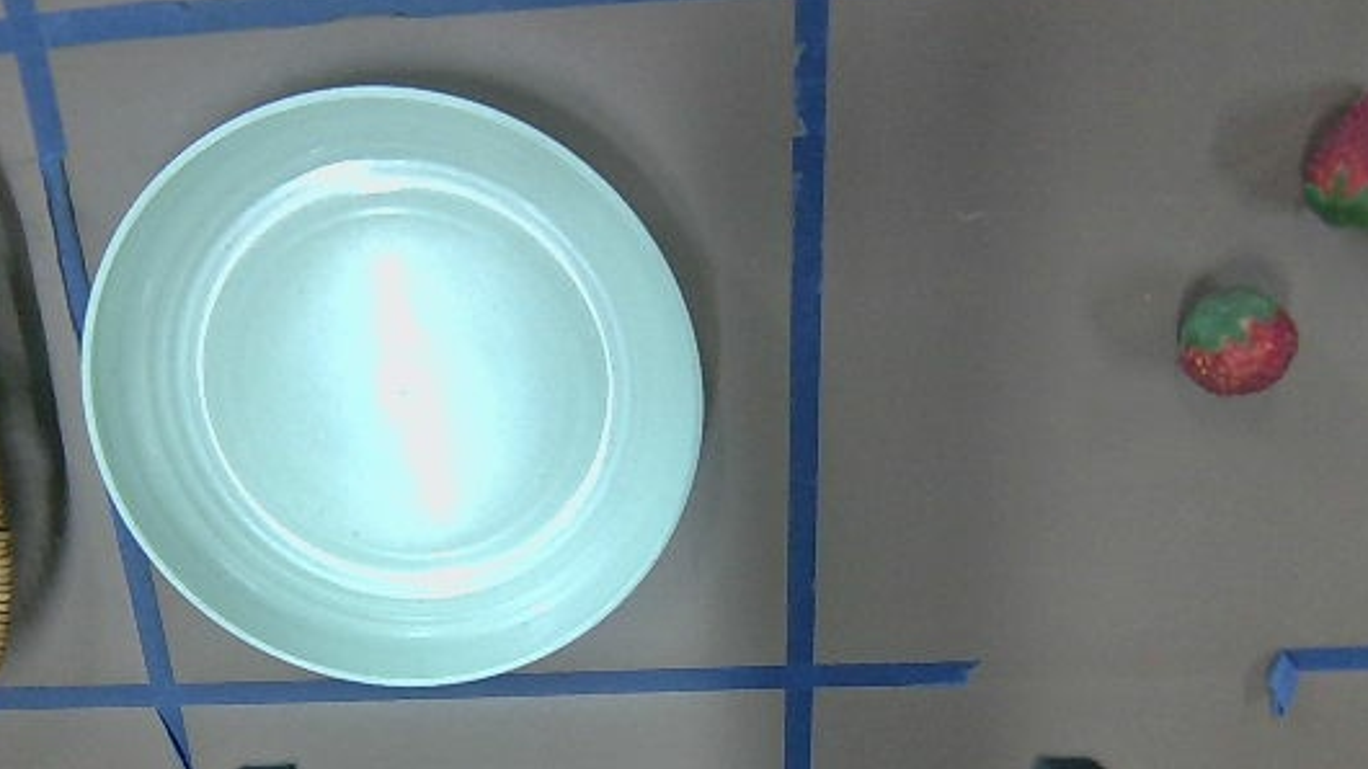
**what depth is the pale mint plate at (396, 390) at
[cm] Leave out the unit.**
39.8

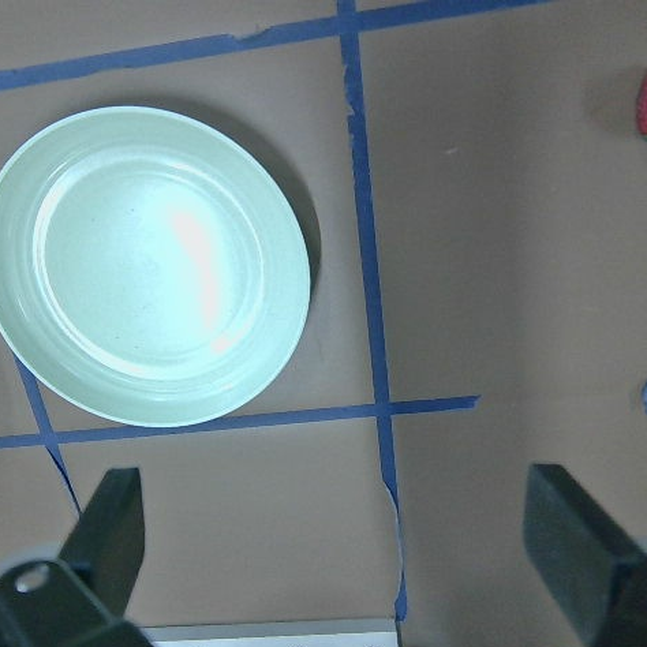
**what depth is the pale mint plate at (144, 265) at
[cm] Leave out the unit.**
39.1

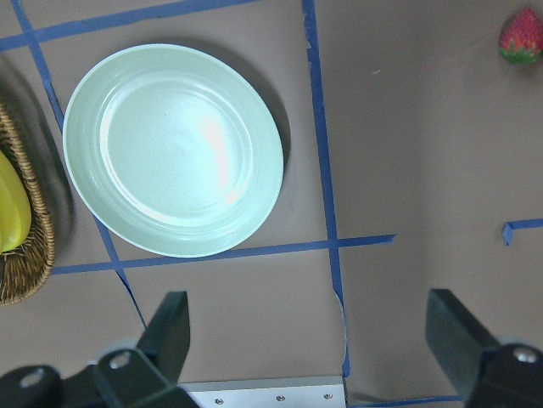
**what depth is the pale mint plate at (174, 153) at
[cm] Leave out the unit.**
36.8

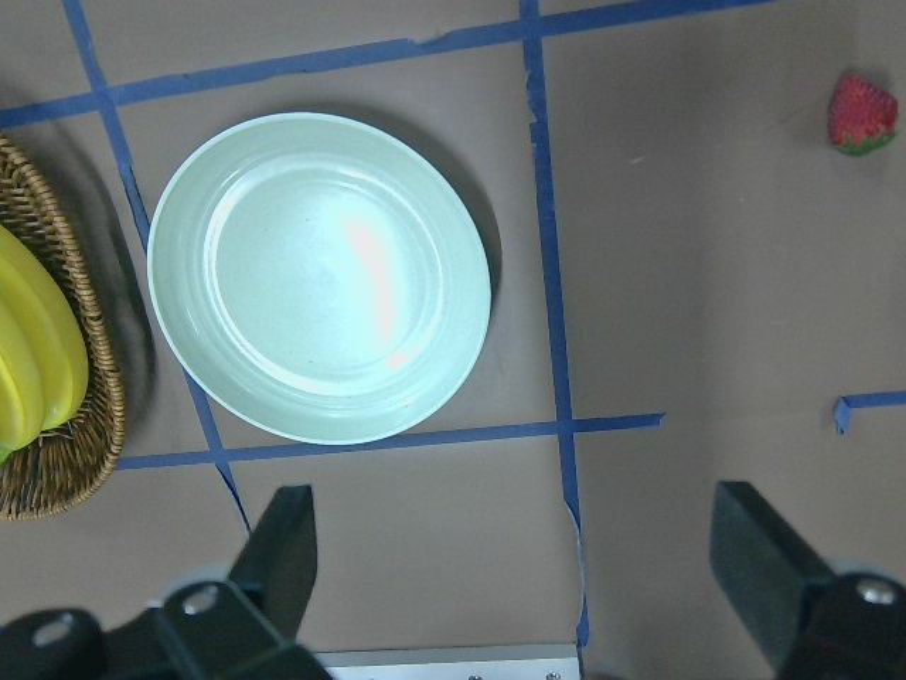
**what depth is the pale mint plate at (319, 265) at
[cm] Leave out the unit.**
38.9

